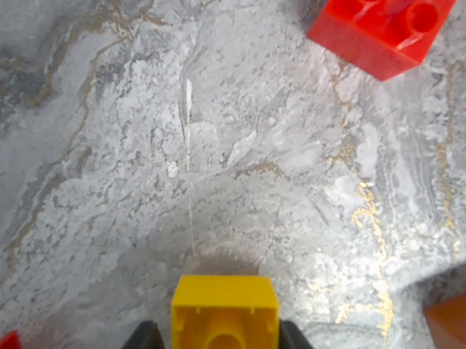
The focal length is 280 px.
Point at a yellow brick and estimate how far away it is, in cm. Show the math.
Pixel: (223, 307)
Edges: (172, 342), (277, 342)
Span in pixels = 277 − 172 = 105 px
Physical span ≈ 3.1 cm
Depth = focal length × physical span ÷ span in pixels = 280 × 3.1 ÷ 105 = 8.3 cm
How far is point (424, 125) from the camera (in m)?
0.097
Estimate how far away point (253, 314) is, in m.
0.083
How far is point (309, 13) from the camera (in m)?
0.096
